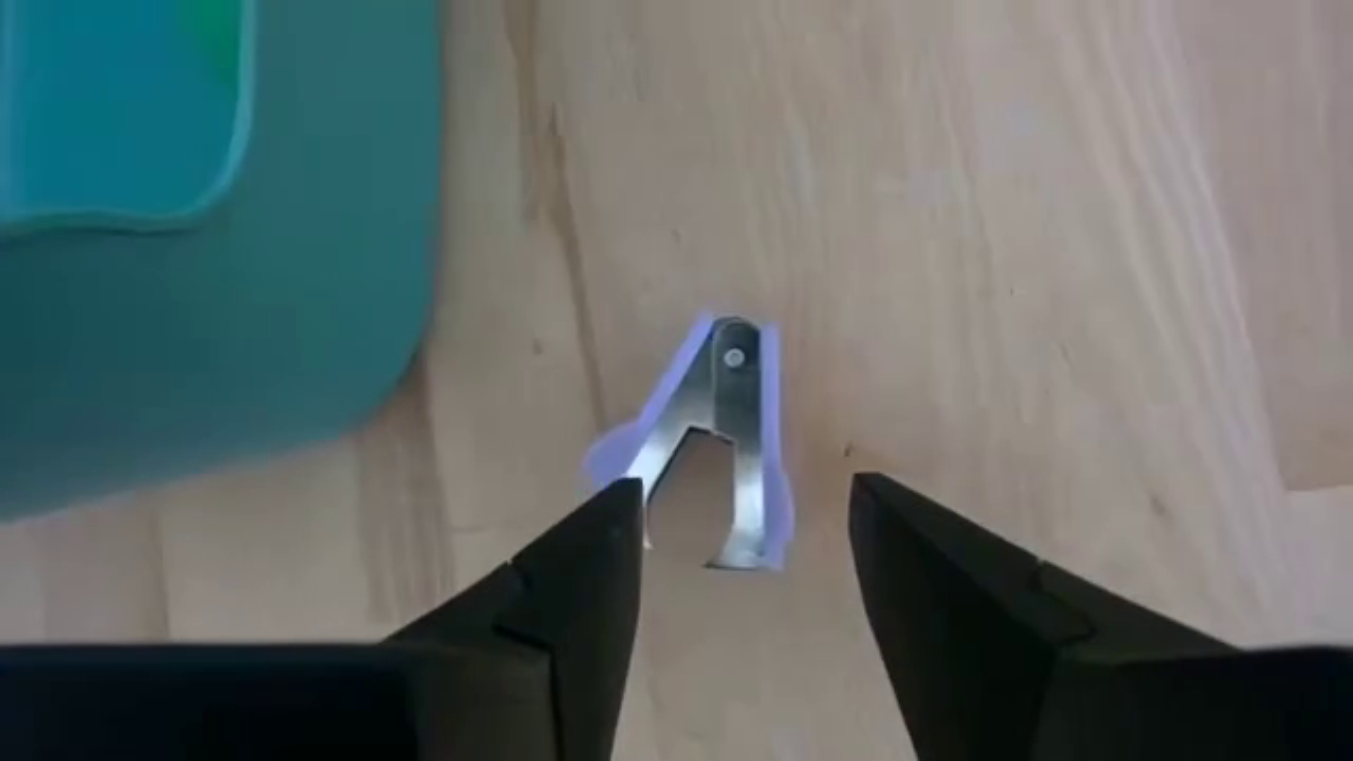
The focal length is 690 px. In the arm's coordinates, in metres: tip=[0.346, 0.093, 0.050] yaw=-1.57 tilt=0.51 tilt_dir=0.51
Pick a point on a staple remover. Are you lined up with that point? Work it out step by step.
Staple remover: pixel (734, 398)
Going straight down, the gripper lands at: (777, 487)
Gap right in the picture ≈ -0.009 m
Gap up in the picture ≈ 0.020 m
Picture right, in the arm's axes = (cos(yaw), sin(yaw)) = (cos(-1.57), sin(-1.57)) = (0.001, -1.000)
Picture up, in the arm's axes = (-sin(yaw), cos(yaw)) = (1.000, 0.001)
Move = gap right · picture right + gap up · picture up = -0.009 · (0.001, -1.000) + 0.020 · (1.000, 0.001) = (0.020, 0.009) m
New position = tip + move = (0.346, 0.093) + (0.020, 0.009) = (0.366, 0.102) m
Length of the move = √(0.020² + 0.009²) = 0.022 m
Lined up (within 0.02 m)? 0.022 ≥ 0.02, so no
